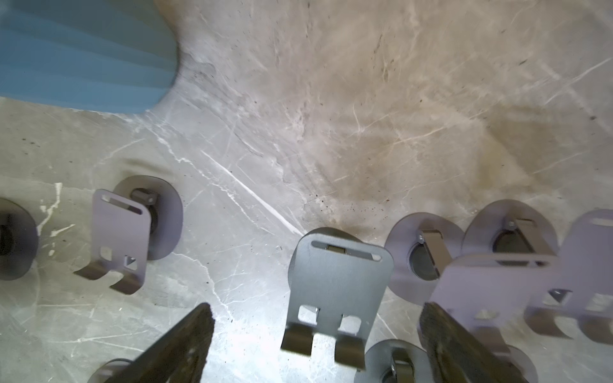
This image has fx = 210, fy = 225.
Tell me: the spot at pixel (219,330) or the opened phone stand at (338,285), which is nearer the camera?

opened phone stand at (338,285)

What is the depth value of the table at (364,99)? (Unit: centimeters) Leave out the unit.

21.2

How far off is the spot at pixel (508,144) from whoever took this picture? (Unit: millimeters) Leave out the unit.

205

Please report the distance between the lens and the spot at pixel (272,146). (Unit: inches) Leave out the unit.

8.6

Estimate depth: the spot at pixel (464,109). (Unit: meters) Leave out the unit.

0.207

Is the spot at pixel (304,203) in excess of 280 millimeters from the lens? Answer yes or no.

no

